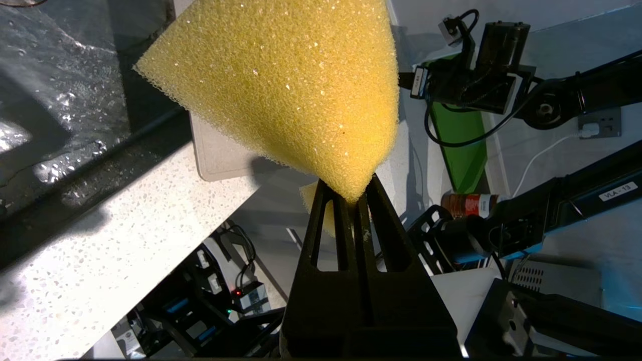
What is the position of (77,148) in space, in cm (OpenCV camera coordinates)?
(-35.3, -5.5, 46.9)

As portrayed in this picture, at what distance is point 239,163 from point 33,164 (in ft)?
0.933

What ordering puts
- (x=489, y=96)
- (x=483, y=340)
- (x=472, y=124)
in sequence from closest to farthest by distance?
(x=483, y=340) < (x=489, y=96) < (x=472, y=124)

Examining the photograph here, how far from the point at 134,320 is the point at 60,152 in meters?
0.633

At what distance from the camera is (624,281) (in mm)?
1083

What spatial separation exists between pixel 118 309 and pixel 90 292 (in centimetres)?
3.2

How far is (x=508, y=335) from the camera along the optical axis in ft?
0.883

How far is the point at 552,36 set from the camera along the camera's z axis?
0.825 metres

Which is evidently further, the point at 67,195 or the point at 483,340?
the point at 67,195

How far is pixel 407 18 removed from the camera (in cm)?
59.8

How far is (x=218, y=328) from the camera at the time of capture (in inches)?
34.41

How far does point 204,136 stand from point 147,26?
0.305 metres

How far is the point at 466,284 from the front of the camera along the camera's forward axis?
33.2cm

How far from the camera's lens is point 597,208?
457mm

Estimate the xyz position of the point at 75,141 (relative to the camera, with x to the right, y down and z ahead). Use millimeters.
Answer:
(-355, -65, 467)

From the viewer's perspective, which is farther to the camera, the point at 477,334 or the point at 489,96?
the point at 489,96

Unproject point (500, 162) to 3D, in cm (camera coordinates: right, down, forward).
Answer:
(60.5, -8.2, 109.0)

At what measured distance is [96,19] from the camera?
0.486 metres

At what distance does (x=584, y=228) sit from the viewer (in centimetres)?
106.7

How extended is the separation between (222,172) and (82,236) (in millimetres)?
155

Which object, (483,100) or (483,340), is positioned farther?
(483,100)

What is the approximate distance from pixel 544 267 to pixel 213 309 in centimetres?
116.7

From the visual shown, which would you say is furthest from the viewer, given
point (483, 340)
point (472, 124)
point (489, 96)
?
point (472, 124)
